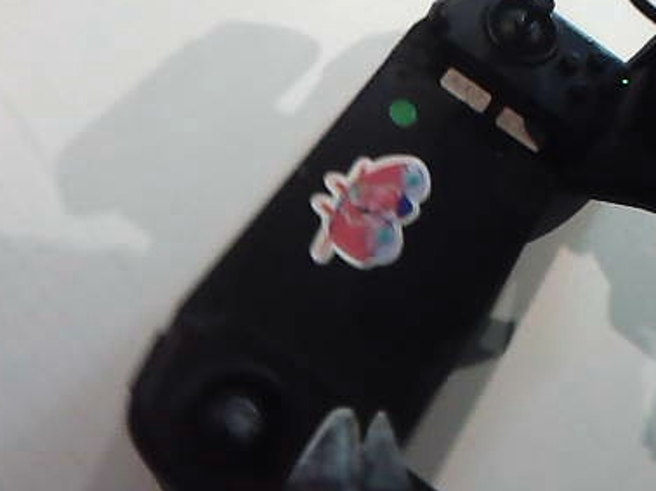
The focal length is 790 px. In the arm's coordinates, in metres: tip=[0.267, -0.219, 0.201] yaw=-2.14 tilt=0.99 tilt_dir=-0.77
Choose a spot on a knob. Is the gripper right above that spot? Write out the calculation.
Knob: pixel (233, 418)
Where the gripper would land: (241, 482)
Error right in the image ≈ -0.004 m
Error up in the image ≈ 0.016 m
Image right, in the arm's axes = (cos(yaw), sin(yaw)) = (cos(-2.14), sin(-2.14)) = (-0.539, -0.842)
Image up, in the arm's axes = (-sin(yaw), cos(yaw)) = (0.842, -0.539)
Move = error right × image right + error up × image up = -0.004 × (-0.539, -0.842) + 0.016 × (0.842, -0.539) = (0.016, -0.005) m
Target = tip + move = (0.267, -0.219) + (0.016, -0.005) = (0.283, -0.224) m
Distance to move = √(0.016² + (-0.005)²) = 0.017 m
Lined up (within 0.02 m)? 0.017 < 0.02, so yes
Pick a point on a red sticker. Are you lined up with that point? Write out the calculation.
Red sticker: pixel (370, 210)
Where the gripper would land: (241, 482)
Error right in the image ≈ 0.032 m
Error up in the image ≈ 0.085 m
Image right, in the arm's axes = (cos(yaw), sin(yaw)) = (cos(-2.14), sin(-2.14)) = (-0.539, -0.842)
Image up, in the arm's axes = (-sin(yaw), cos(yaw)) = (0.842, -0.539)
Move = error right × image right + error up × image up = 0.032 × (-0.539, -0.842) + 0.085 × (0.842, -0.539) = (0.054, -0.073) m
Target = tip + move = (0.267, -0.219) + (0.054, -0.073) = (0.321, -0.292) m
Distance to move = √(0.054² + (-0.073)²) = 0.091 m
Lined up (within 0.02 m)? 0.091 ≥ 0.02, so no
